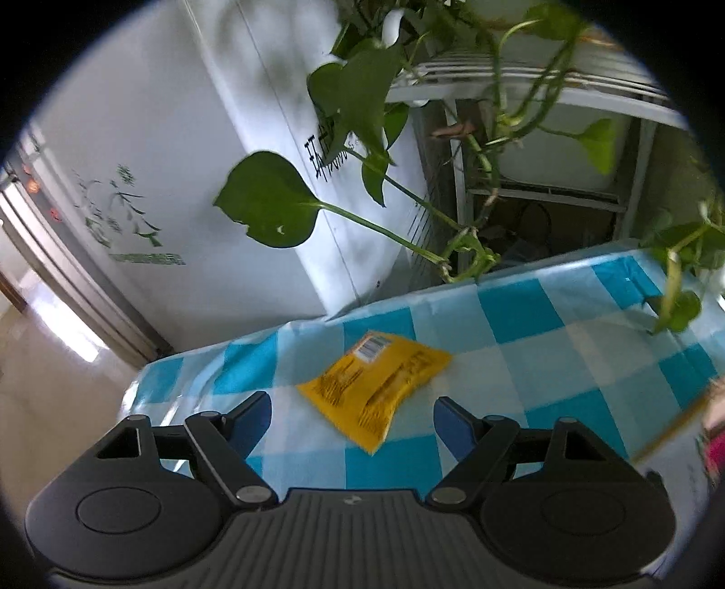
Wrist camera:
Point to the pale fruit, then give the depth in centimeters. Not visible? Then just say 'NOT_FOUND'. NOT_FOUND
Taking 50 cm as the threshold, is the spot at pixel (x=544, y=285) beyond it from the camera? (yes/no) No.
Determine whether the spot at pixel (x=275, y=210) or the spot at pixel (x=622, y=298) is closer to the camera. The spot at pixel (x=275, y=210).
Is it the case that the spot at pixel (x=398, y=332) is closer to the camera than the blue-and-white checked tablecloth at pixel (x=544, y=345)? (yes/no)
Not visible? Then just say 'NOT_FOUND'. No.
